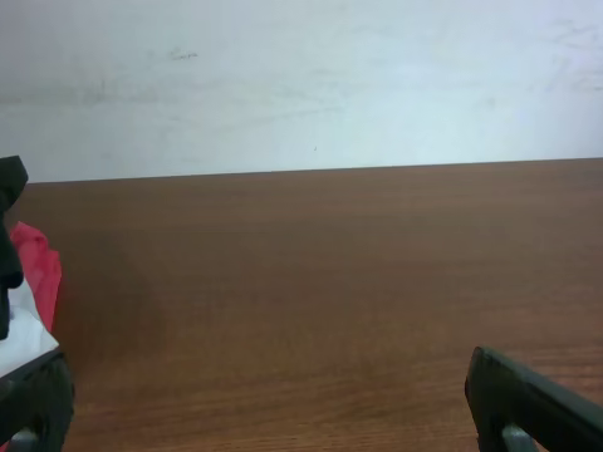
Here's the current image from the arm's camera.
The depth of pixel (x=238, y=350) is 31.6 cm.
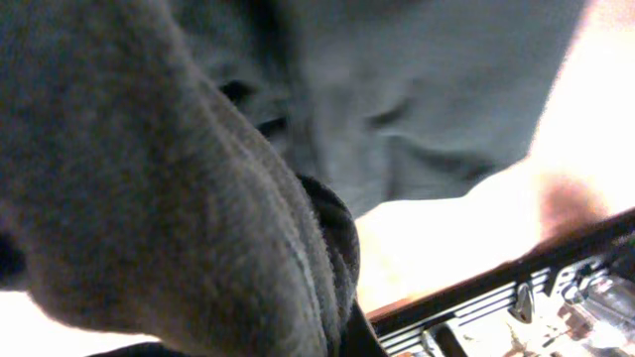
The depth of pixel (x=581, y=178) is 33.2 cm.
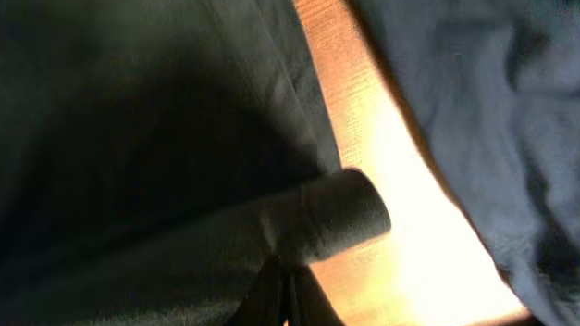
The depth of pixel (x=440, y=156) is 17.5 cm.
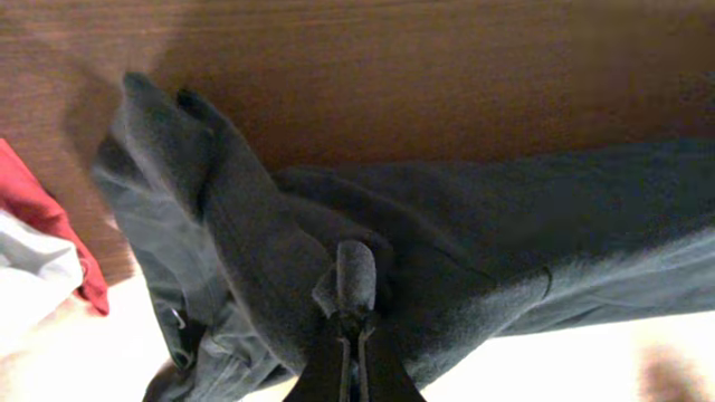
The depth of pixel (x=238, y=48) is 23.0 cm.
